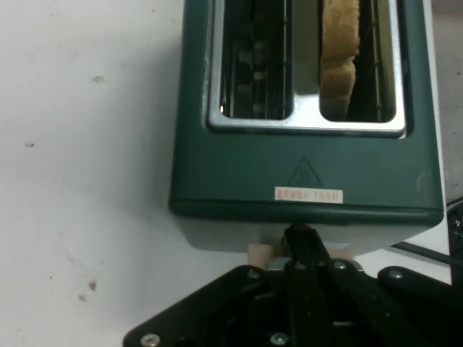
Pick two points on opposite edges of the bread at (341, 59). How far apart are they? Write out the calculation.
Actual size ≈ 1.5 cm
Edges: (320, 59), (353, 60)
Size in the image = √((353 - 320)² + (60 - 59)²) = 33 px
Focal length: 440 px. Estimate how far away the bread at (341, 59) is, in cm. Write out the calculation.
Distance = focal length × actual size / size in the image = 440 × 1.5 / 33 = 20.0 cm
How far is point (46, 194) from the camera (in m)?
0.361
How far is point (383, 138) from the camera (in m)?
0.210
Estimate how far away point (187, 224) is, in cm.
22.3
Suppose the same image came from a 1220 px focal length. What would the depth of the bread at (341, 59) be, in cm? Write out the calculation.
Distance = focal length × actual size / size in the image = 1220 × 1.5 / 33 = 55.5 cm
